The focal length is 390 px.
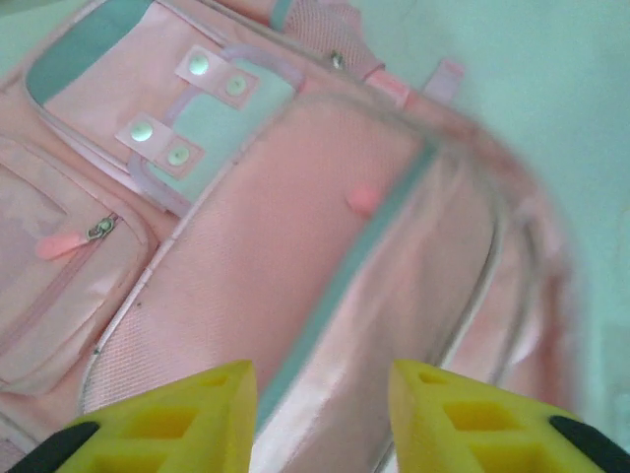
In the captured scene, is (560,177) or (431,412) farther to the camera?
(560,177)

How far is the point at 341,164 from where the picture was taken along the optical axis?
0.836 ft

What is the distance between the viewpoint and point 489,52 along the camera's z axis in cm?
38.4

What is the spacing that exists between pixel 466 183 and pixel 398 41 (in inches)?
7.66

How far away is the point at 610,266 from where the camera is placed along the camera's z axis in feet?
1.077

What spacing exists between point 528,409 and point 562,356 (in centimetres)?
21.2

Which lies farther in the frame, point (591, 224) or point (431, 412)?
point (591, 224)

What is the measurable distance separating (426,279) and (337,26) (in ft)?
0.721

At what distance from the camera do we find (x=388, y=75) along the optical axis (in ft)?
0.982

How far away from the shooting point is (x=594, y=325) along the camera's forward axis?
31.1 cm

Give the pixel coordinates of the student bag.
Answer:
[295,245]

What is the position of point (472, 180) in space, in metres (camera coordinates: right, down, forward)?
(0.104, -0.036, 0.254)

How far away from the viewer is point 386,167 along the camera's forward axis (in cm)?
25.7

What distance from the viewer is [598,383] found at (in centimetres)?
29.7

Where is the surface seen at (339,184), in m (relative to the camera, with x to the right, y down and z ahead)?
(0.015, -0.033, 0.251)

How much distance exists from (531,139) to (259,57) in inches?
10.11

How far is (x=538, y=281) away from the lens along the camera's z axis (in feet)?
0.814
